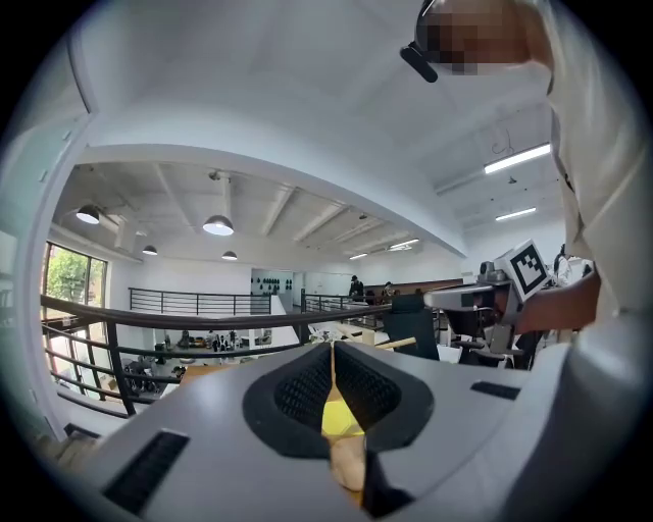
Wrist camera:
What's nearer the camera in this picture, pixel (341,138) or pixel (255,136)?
Pixel (255,136) is nearer.
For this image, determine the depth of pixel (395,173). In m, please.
It's roughly 2.16 m from the lens.
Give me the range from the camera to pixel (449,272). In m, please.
Maybe 4.78 m.
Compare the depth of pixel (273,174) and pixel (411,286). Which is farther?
Pixel (411,286) is further.
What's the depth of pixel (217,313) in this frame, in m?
It's about 5.70 m away.
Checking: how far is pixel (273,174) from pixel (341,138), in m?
About 1.09 m.
